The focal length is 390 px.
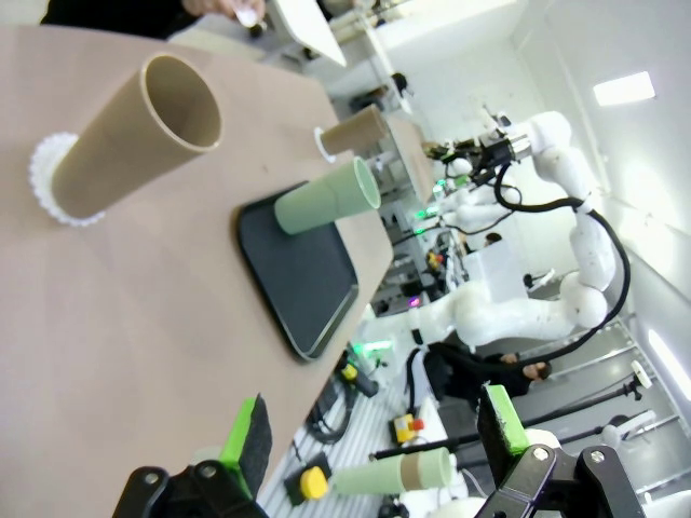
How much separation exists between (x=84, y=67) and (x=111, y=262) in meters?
0.236

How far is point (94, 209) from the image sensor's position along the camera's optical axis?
29.7 centimetres

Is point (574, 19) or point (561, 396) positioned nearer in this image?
point (574, 19)

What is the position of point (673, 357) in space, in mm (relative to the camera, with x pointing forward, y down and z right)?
(2933, 950, 3359)

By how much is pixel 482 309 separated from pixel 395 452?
1.436ft

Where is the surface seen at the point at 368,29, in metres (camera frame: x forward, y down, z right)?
(3.196, -2.186, 0.215)

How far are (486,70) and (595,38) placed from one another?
1.719 metres

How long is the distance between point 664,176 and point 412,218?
2.320m

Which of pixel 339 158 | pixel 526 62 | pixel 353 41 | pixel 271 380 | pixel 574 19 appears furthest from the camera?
pixel 526 62

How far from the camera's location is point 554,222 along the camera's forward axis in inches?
172.45

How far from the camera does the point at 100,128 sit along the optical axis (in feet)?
0.774

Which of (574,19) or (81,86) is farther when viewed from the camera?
(574,19)

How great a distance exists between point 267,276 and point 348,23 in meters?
3.586

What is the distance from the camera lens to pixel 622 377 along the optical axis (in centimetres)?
346.5

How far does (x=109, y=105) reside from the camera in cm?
23.2

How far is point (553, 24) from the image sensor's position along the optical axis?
3.077 m

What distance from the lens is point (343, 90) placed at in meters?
3.921

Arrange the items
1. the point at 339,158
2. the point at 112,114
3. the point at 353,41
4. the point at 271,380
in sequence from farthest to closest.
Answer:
the point at 353,41
the point at 339,158
the point at 271,380
the point at 112,114

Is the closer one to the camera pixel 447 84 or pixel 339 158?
pixel 339 158

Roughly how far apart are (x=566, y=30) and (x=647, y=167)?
5.073 feet

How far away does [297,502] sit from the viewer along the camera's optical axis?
2.116 ft

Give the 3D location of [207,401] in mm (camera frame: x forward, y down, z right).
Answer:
(387, 147, -148)

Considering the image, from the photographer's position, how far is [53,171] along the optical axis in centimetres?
28.4
